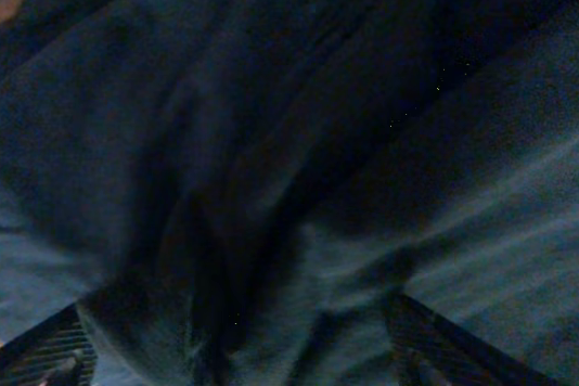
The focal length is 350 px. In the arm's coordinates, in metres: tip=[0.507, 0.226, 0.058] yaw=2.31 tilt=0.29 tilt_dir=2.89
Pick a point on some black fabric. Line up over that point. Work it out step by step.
Black fabric: at (273, 158)
Spot straight below the gripper: (243, 315)
Offset right in the image ~ 0.008 m
Offset up in the image ~ 0.041 m
Image right, in the arm's axes = (cos(yaw), sin(yaw)) = (cos(2.31), sin(2.31)) = (-0.674, 0.739)
Image up, in the arm's axes = (-sin(yaw), cos(yaw)) = (-0.739, -0.674)
Move = offset right * image right + offset up * image up = 0.008 * (-0.674, 0.739) + 0.041 * (-0.739, -0.674) = (-0.036, -0.022) m
New position = tip + move = (0.507, 0.226) + (-0.036, -0.022) = (0.471, 0.204) m
Distance to move = sqrt((-0.036)**2 + (-0.022)**2) = 0.042 m
Lined up before the move (within 0.02 m)? 0.042 >= 0.02, so no
